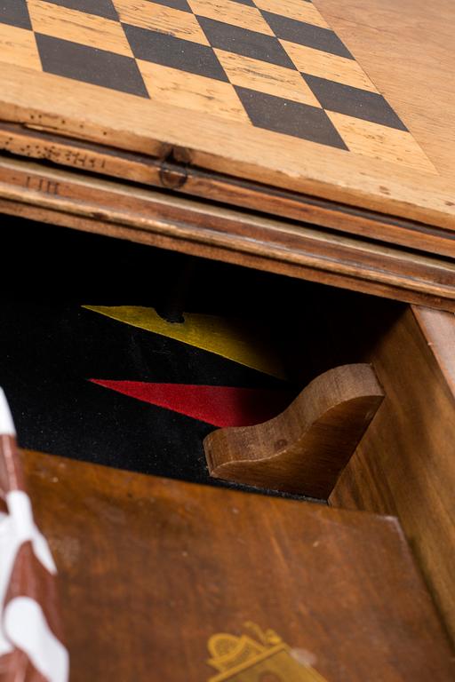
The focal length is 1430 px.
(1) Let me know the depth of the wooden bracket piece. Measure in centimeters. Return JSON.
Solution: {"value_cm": 61}
